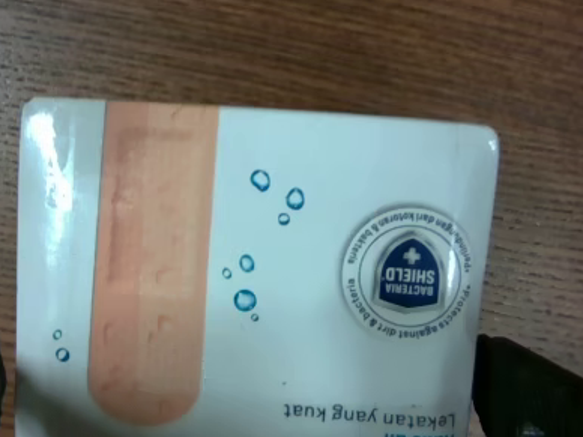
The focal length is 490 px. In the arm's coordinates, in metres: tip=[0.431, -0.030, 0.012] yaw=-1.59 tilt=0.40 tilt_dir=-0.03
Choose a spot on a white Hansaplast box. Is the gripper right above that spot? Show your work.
White Hansaplast box: pixel (251, 241)
Spot straight below the gripper: (248, 357)
Gap right in the image ≈ 0.001 m
Gap up in the image ≈ 0.025 m
Image right, in the arm's axes = (cos(yaw), sin(yaw)) = (cos(-1.59), sin(-1.59)) = (-0.019, -1.000)
Image up, in the arm's axes = (-sin(yaw), cos(yaw)) = (1.000, -0.019)
Move = gap right × image right + gap up × image up = 0.001 × (-0.019, -1.000) + 0.025 × (1.000, -0.019) = (0.025, -0.001) m
New position = tip + move = (0.431, -0.030) + (0.025, -0.001) = (0.456, -0.031) m
Distance to move = √(0.025² + (-0.001)²) = 0.025 m
Lined up (within 0.02 m)? 0.025 ≥ 0.02, so no
